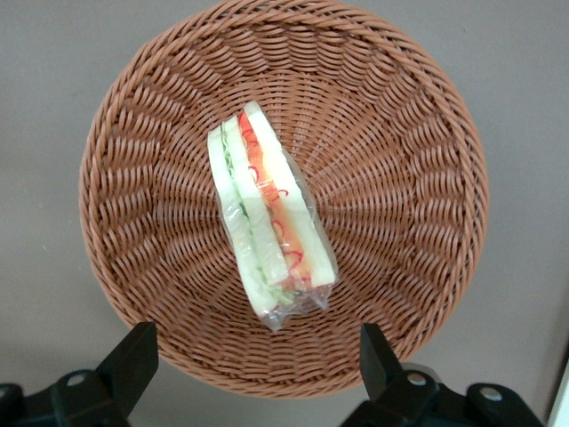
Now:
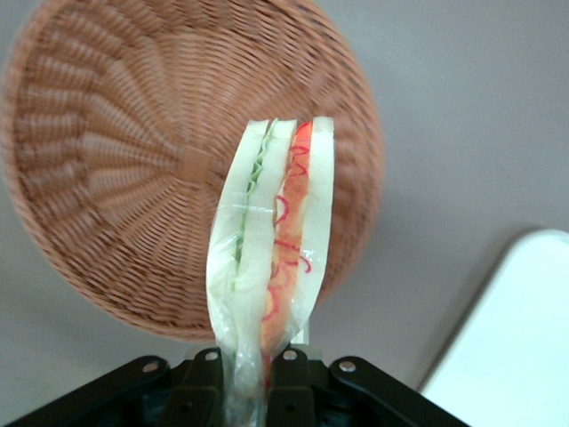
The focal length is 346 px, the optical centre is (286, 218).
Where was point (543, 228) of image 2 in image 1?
out of view
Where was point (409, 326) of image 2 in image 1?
[528, 320]
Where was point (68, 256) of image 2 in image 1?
[168, 336]
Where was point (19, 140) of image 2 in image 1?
[103, 227]
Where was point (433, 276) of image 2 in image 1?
[540, 261]
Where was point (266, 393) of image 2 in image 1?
moved
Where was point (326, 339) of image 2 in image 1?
[444, 357]
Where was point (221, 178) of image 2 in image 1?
hidden
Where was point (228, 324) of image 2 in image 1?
moved
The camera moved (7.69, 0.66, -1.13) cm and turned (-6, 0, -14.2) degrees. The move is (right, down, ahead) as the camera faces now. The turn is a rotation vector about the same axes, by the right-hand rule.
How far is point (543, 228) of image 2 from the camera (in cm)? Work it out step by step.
Same point in image 1: out of view, so can't triangulate
Depth: about 30.2 cm
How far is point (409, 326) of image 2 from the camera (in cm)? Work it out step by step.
Same point in image 1: (528, 320)
Lens distortion: small
With the camera's turn undone = (528, 320) rotated by (6, 0, 14.2) degrees = (493, 336)
Shift in x = 493 - 409 = 84 px
Pixels from centre = 493 - 286 = 207 px
Depth = (focal length * move right - pixels from centre * move ahead) / shift = (346 * 7.69 - 207 * (-1.13)) / 84 = (2660.74 - (-233.91)) / 84 = 2894.65 / 84 = 34.5 cm
